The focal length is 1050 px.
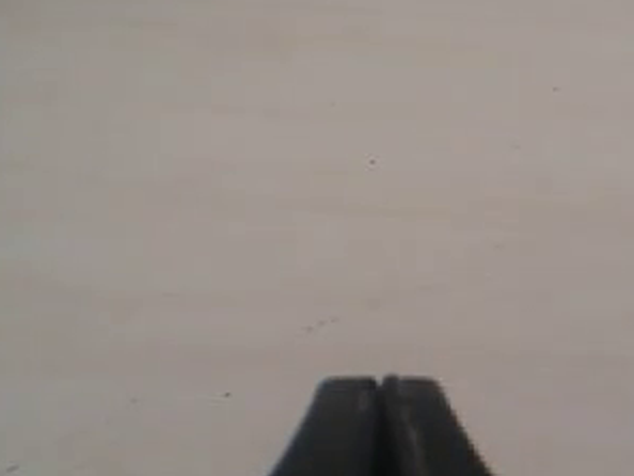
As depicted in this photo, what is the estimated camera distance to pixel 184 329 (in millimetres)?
382

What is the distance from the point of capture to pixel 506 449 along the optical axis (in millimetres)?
341

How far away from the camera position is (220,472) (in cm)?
33.5

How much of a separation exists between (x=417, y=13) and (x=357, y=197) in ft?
0.57

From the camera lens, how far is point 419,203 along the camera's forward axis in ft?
1.44

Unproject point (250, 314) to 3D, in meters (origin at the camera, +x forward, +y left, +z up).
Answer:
(0.389, 0.024, -0.028)

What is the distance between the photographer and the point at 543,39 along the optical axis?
55.3 cm

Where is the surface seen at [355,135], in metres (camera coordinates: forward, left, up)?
(0.481, -0.018, 0.047)

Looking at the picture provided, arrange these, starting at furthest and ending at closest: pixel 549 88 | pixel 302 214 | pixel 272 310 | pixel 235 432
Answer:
pixel 549 88
pixel 302 214
pixel 272 310
pixel 235 432

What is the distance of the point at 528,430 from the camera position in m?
0.35

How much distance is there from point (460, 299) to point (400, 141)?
107mm

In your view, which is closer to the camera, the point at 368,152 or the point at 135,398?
the point at 135,398

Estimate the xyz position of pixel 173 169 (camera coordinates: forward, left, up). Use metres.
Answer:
(0.458, 0.062, 0.030)

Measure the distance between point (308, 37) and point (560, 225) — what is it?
0.622ft

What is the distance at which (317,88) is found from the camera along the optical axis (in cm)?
51.1

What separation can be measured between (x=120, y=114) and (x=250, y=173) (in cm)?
7.7

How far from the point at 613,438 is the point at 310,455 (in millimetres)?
270

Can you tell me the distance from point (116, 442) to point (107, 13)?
29.6cm

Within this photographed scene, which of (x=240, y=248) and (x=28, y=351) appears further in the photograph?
(x=240, y=248)

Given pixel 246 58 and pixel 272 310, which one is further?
pixel 246 58

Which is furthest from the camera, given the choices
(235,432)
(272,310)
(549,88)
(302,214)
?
(549,88)

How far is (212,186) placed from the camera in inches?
17.63

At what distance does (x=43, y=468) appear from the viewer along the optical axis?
336 mm
